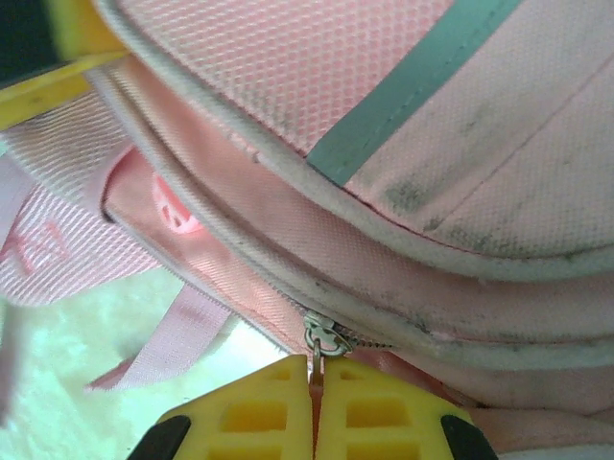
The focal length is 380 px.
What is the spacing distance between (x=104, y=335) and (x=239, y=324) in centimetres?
8.9

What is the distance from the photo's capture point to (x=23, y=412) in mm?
241

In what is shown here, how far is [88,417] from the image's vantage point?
0.223 metres

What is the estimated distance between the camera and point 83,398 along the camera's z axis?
22.3cm

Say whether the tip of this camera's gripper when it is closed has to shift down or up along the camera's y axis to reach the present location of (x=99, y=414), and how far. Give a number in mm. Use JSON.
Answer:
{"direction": "down", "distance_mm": 71}

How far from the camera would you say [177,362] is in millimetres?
196

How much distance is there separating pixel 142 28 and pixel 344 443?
9.1cm

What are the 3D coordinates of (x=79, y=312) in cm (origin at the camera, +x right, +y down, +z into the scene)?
(-13.4, 4.6, 21.9)

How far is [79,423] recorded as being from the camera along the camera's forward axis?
0.226 meters

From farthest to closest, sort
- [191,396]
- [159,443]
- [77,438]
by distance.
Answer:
[77,438], [191,396], [159,443]

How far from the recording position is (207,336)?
0.190m

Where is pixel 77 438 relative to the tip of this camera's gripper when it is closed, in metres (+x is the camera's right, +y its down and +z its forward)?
(-0.141, 0.089, 0.134)

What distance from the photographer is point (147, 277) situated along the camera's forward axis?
0.201m

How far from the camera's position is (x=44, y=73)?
0.088 metres

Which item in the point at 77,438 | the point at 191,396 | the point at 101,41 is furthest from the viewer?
the point at 77,438

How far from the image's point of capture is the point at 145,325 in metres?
0.204

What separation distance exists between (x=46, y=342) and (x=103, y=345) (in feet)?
0.149

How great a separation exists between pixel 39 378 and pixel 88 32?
0.767 feet

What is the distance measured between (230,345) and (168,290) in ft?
0.145

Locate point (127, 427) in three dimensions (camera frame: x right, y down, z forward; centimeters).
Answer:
(-10.3, 11.1, 21.5)

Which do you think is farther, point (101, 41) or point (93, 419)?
point (93, 419)

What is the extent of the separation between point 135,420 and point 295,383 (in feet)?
0.599

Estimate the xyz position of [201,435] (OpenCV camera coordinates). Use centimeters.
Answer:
(-1.7, 3.2, 5.9)

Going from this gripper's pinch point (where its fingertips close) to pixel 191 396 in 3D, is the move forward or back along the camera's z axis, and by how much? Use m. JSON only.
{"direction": "forward", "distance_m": 0.106}

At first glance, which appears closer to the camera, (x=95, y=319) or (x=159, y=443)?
(x=159, y=443)

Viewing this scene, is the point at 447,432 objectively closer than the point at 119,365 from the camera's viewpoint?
Yes

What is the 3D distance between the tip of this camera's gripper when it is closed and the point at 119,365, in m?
0.164
